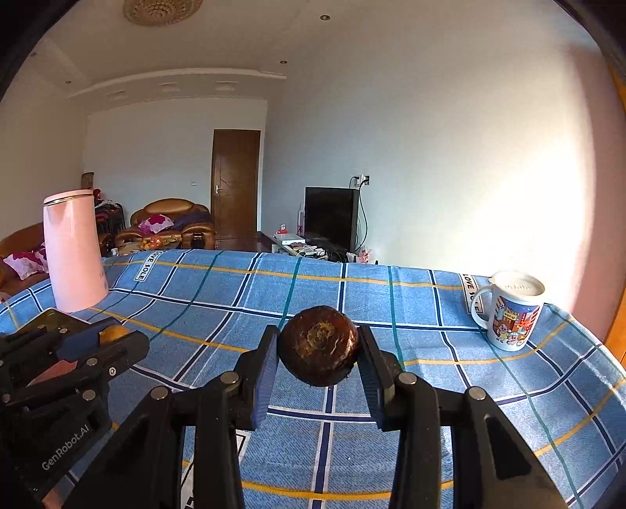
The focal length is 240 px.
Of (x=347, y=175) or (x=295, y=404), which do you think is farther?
(x=347, y=175)

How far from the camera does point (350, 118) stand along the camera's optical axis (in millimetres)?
1691

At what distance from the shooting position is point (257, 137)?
392.4cm

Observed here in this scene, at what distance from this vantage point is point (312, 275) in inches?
15.31

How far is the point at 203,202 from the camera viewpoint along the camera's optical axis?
12.502 ft

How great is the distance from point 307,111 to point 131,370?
290.2cm

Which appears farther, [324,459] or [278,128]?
[278,128]

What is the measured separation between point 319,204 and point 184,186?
2958mm

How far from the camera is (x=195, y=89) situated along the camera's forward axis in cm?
278.9

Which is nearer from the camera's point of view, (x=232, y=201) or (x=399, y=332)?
(x=399, y=332)

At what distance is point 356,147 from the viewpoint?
66.62 inches

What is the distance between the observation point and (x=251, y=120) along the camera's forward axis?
147.35 inches

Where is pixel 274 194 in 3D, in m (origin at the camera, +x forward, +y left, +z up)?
(3.563, 0.633, 1.165)

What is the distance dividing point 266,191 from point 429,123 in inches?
130.28

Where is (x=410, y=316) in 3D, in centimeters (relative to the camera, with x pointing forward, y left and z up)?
(33.6, -14.1, -7.0)

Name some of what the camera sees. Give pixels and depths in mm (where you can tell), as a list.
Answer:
- dark brown fruit (319, 345): 103 mm
- mug (511, 309): 239 mm
- kettle (74, 250)

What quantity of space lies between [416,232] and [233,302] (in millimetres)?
1224

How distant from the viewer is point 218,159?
12.273 feet
